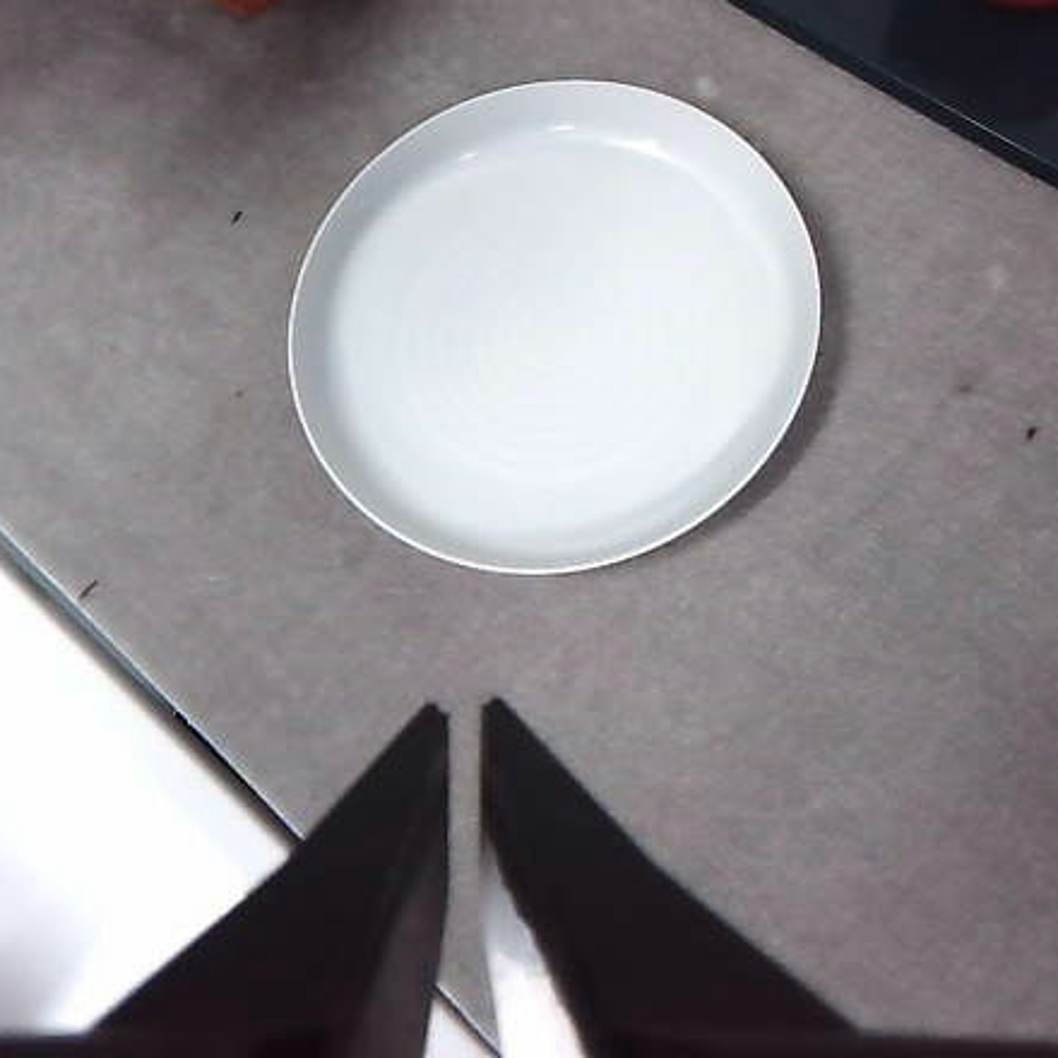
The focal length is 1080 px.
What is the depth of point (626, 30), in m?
0.425
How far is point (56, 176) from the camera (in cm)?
46.6
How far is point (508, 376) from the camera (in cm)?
39.1
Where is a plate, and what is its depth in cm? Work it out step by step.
Position in the image: (554, 313)
Endpoints: (289, 328), (818, 328)
Apparent size = 818 − 289 = 529 px
True size ≈ 18.7 cm
Depth = focal length × true size ÷ apparent size = 1080 × 18.7 ÷ 529 = 38.2 cm
